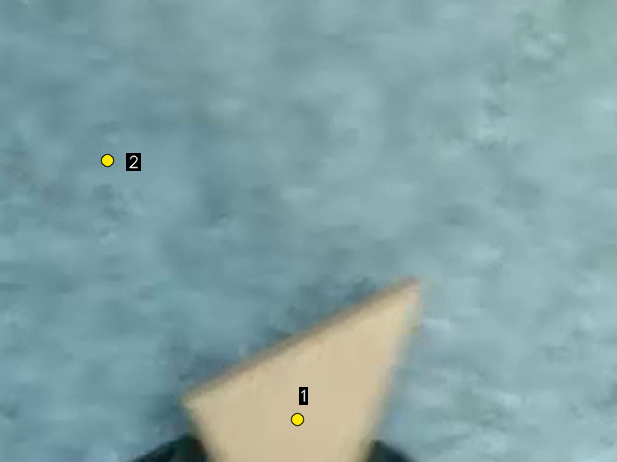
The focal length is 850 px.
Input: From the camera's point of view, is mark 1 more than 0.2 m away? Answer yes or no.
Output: No
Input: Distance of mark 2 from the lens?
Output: 0.12 m
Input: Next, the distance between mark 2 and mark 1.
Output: 0.04 m
